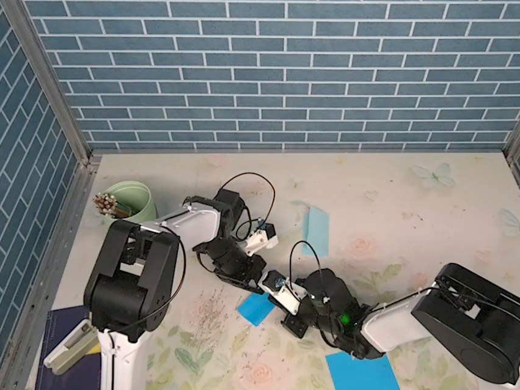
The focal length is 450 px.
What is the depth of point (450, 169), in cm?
120.4
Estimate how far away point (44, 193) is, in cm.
108.0
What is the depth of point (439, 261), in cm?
102.0
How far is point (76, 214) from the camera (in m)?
1.124
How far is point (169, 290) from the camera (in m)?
0.597
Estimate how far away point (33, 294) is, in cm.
101.5
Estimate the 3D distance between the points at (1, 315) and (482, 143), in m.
1.243
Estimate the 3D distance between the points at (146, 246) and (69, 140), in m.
0.746
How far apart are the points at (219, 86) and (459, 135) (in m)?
0.660
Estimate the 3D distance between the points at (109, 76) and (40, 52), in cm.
15.1
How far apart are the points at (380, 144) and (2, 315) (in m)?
0.990
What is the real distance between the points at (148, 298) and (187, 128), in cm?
72.5
